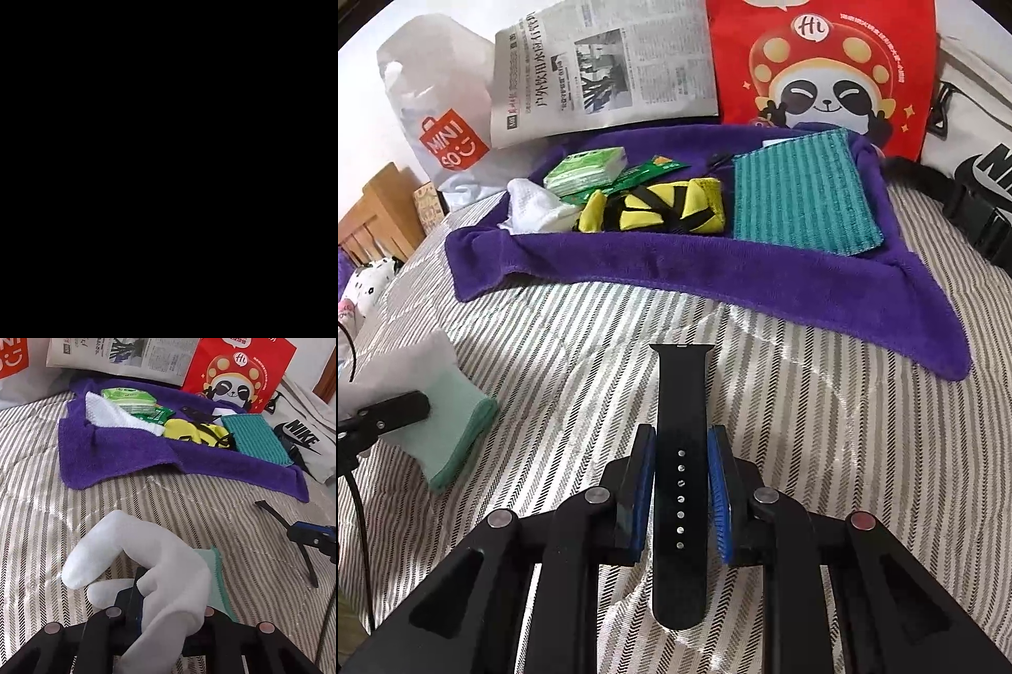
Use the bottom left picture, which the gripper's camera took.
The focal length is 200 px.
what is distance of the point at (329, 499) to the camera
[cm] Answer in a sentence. From the lens, the point at (329, 499) is about 40.5 cm away.
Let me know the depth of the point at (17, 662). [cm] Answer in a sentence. The point at (17, 662) sits 3.5 cm from the camera.
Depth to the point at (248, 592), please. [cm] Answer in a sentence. The point at (248, 592) lies at roughly 15.2 cm from the camera.
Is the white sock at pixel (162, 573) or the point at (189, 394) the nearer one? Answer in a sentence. Checking the white sock at pixel (162, 573) against the point at (189, 394), the one with less depth is the white sock at pixel (162, 573).
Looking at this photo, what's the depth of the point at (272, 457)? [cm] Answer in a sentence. Looking through the camera, the point at (272, 457) is about 27.7 cm away.
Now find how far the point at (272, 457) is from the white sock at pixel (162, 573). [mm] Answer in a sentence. The straight-line distance between the white sock at pixel (162, 573) and the point at (272, 457) is 281 mm.
